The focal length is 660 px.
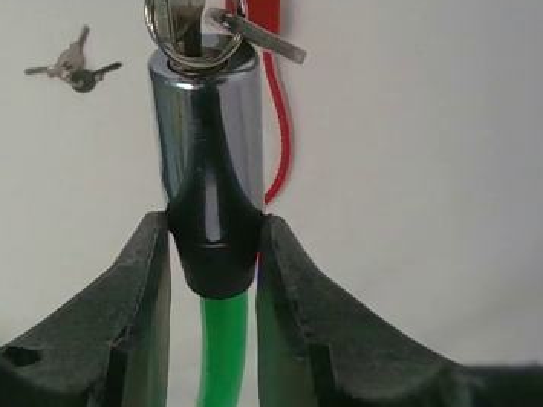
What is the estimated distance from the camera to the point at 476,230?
0.416 metres

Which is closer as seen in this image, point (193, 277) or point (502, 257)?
point (193, 277)

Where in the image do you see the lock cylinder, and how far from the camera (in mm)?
(198,132), 121 mm

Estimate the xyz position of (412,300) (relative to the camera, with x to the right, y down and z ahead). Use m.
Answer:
(0.083, 0.057, 0.404)

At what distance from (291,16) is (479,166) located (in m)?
0.152

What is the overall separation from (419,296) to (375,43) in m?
0.160

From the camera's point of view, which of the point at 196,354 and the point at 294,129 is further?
the point at 294,129

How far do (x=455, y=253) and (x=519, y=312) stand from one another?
0.170 ft

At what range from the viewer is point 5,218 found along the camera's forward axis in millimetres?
377

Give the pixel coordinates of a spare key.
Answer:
[262, 40]

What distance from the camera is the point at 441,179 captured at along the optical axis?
0.417 meters

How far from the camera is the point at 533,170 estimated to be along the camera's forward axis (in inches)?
16.80

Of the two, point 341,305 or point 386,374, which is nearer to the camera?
point 386,374

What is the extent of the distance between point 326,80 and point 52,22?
17.5cm

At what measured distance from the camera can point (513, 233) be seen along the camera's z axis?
419 millimetres

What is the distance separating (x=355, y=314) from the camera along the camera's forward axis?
9.3cm

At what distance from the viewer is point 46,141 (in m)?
0.385

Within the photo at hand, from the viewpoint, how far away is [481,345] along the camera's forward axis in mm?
407

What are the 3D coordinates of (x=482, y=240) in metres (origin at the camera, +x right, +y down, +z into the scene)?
(0.128, 0.022, 0.416)
